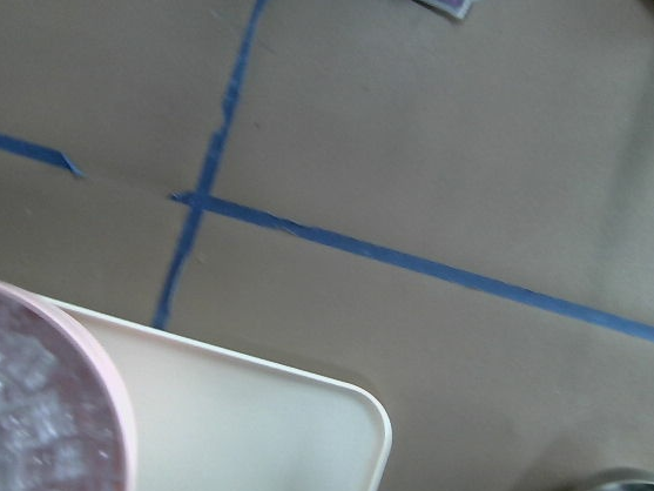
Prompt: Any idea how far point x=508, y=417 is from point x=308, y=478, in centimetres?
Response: 14.2

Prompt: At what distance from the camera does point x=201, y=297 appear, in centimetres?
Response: 35.0

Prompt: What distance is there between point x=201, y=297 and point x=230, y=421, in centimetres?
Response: 8.2

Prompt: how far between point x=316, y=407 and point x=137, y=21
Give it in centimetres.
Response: 27.3

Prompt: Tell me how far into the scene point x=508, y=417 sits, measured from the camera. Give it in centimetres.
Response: 37.0

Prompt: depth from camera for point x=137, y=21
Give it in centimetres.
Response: 34.4

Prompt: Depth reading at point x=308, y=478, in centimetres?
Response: 35.4

